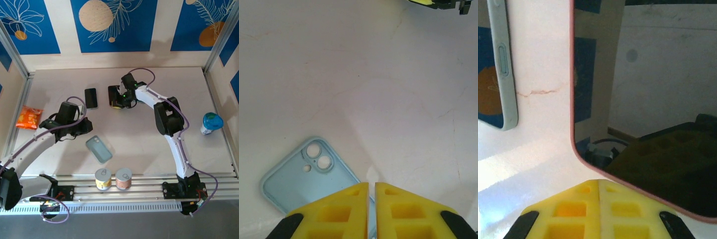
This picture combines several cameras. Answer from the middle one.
- do i go right to grab the phone case @ <304, 177>?
- no
- How far should the end effector advance along its axis to be level with the phone case @ <304, 177>? Tell me briefly.
- Something like 82 mm.
